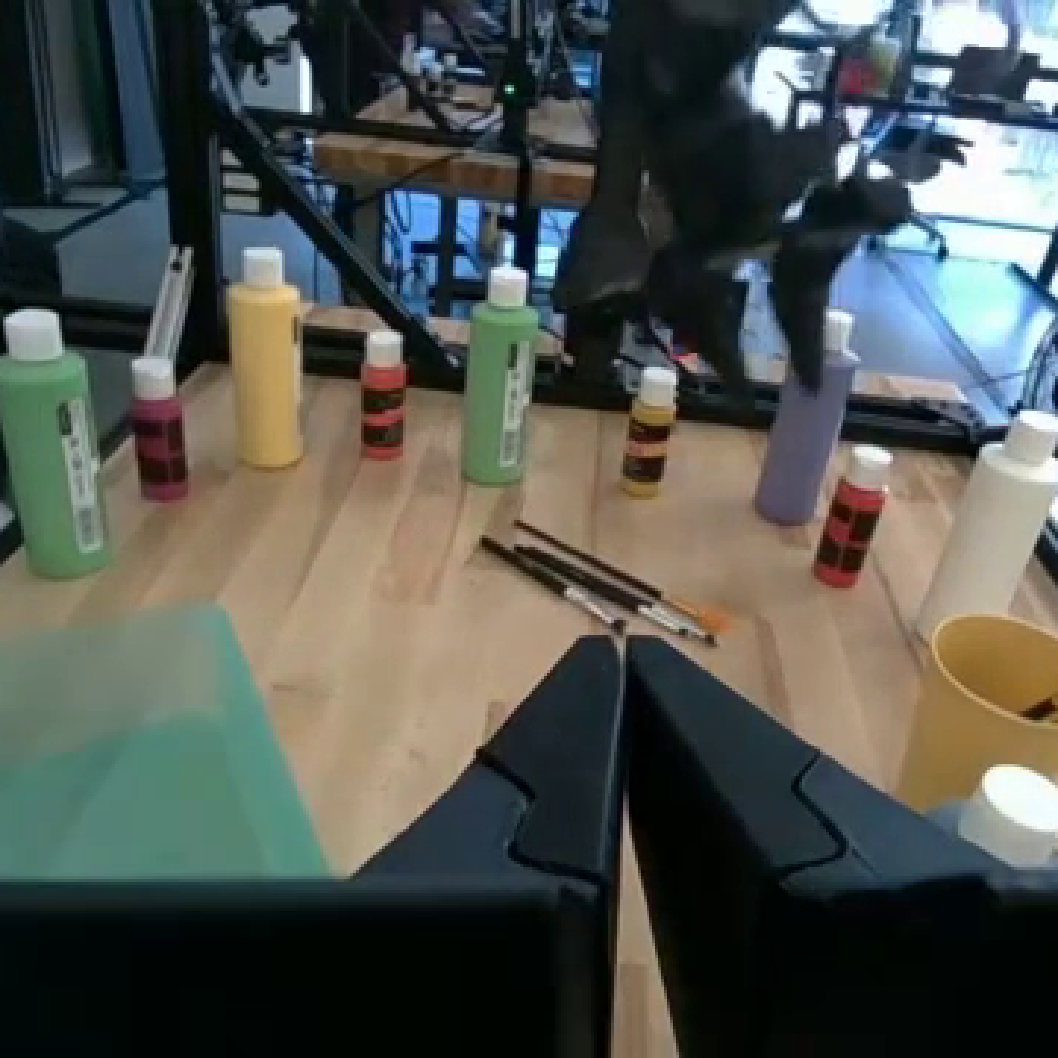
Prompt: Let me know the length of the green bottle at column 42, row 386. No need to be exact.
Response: 16 centimetres

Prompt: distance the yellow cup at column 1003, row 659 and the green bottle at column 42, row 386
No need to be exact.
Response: 53 centimetres

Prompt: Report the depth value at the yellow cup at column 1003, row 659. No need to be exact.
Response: 48 centimetres

